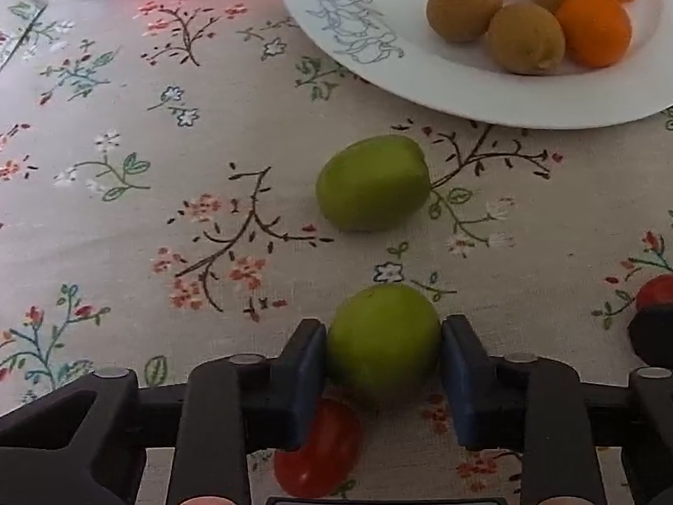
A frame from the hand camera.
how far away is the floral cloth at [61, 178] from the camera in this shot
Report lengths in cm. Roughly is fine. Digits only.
21
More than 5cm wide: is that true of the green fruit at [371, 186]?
no
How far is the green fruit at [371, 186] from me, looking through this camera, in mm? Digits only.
178
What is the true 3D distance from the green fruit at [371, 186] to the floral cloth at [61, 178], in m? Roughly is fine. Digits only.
0.12
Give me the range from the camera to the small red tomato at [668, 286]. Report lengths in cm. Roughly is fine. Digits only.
16
